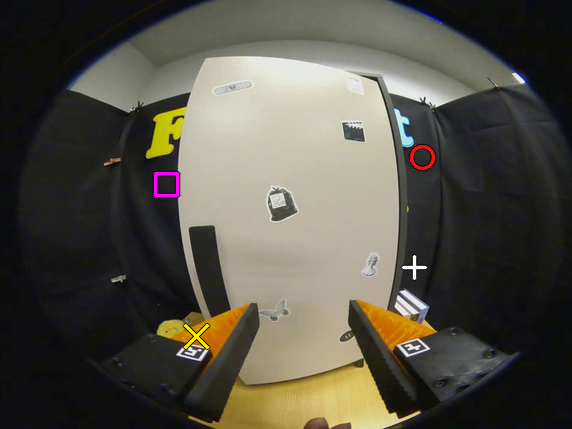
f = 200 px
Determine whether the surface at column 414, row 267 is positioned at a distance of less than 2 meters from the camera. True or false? true
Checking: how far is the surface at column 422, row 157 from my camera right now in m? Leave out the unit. 0.891
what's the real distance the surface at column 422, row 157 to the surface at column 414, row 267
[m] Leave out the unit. 0.753
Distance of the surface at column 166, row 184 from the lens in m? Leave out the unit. 0.818
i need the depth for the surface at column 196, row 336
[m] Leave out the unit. 0.084
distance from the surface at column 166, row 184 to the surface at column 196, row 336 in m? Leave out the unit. 0.940
